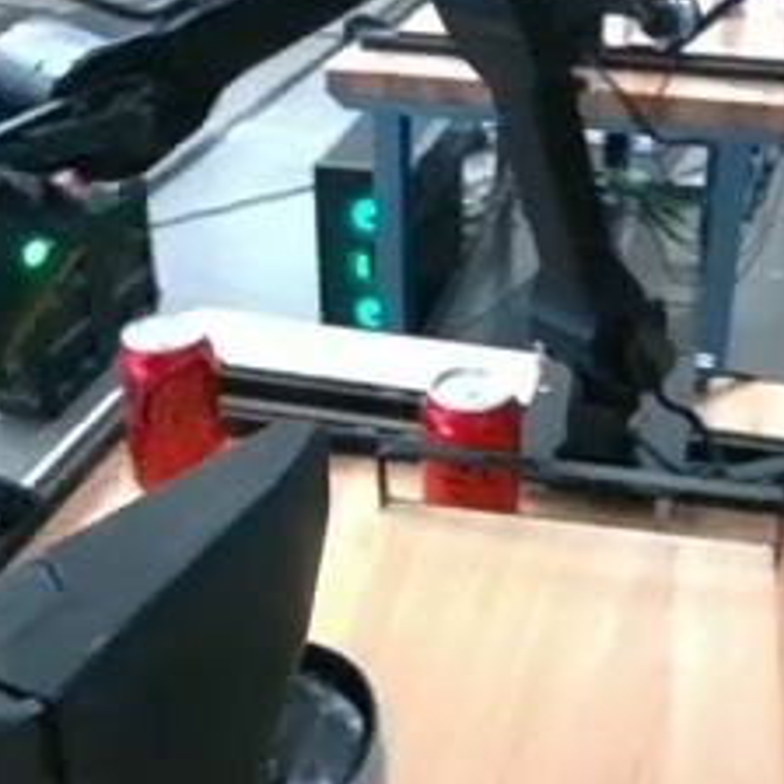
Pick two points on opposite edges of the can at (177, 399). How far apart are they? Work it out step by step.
True size: about 6.5 cm
Opposite edges: (122, 405), (220, 395)
Size in the image = sqrt((220 - 122)^2 + (405 - 395)^2) = 99 px
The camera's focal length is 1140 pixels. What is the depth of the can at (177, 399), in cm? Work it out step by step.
Depth = focal length * true size / size in the image = 1140 * 6.5 / 99 = 74.8 cm
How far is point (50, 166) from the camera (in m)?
0.44
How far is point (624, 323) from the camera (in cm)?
78.0
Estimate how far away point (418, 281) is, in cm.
226.2
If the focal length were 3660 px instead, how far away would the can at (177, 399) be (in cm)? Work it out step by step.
Depth = focal length * true size / size in the image = 3660 * 6.5 / 99 = 240.3 cm
